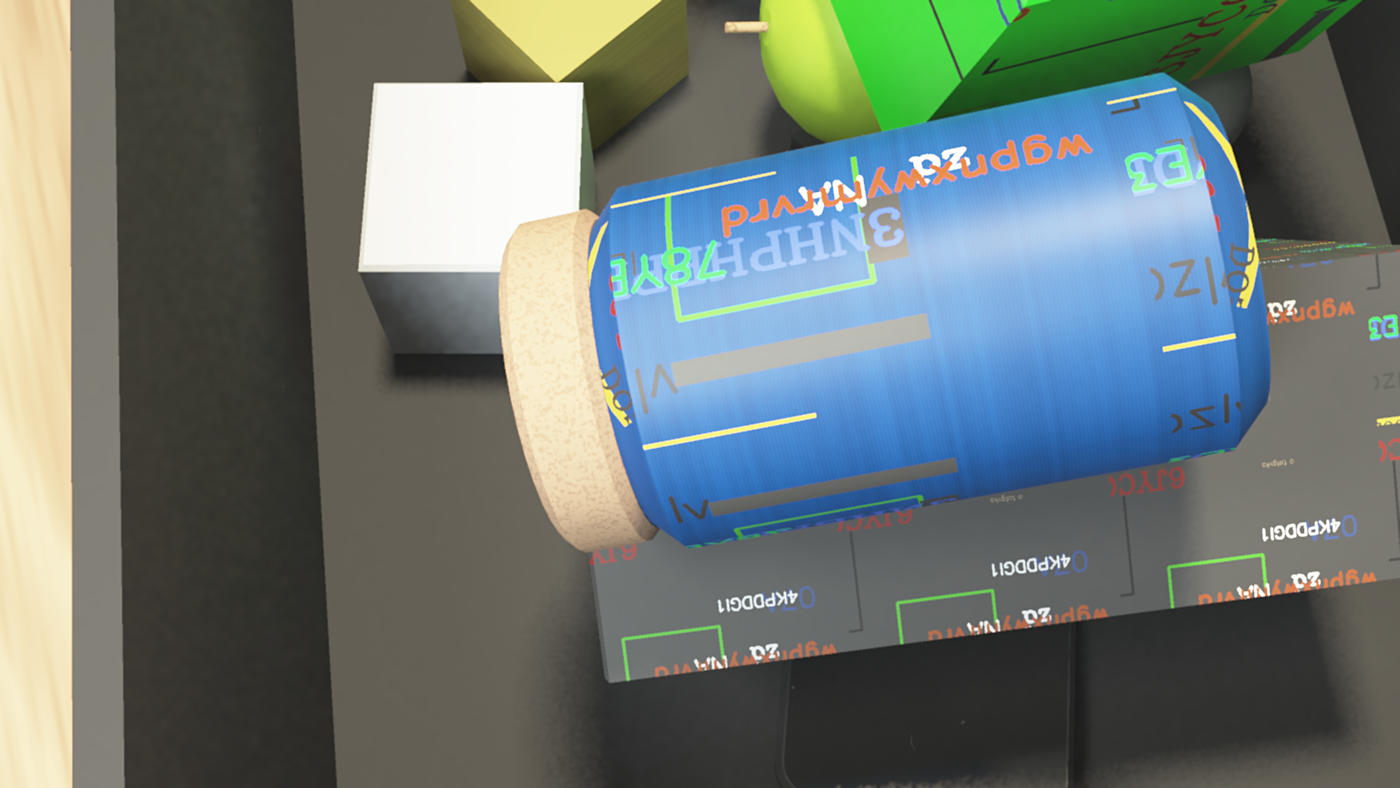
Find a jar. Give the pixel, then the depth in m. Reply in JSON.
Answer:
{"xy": [890, 321], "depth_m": 0.280}

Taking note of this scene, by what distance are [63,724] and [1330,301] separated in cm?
30.6

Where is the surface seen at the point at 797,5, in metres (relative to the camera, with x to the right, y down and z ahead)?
(0.023, -0.091, 0.430)

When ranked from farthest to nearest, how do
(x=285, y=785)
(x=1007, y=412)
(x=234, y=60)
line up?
(x=234, y=60)
(x=285, y=785)
(x=1007, y=412)

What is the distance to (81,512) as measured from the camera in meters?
0.284

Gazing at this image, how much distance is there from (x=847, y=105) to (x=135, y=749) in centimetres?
23.2

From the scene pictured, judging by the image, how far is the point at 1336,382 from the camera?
0.356 m

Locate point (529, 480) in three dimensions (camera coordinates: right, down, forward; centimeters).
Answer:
(-4.3, 2.2, 46.2)

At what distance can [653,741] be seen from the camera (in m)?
0.436

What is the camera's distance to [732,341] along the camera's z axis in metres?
0.283

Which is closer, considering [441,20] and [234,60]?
[234,60]

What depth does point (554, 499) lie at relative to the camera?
11.69 inches

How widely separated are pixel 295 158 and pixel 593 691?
0.539 ft

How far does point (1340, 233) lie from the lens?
1.591 ft

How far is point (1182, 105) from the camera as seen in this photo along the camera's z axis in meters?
0.283

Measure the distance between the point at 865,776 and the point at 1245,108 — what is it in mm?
187

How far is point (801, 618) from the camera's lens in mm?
355

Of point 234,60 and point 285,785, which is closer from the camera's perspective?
point 285,785
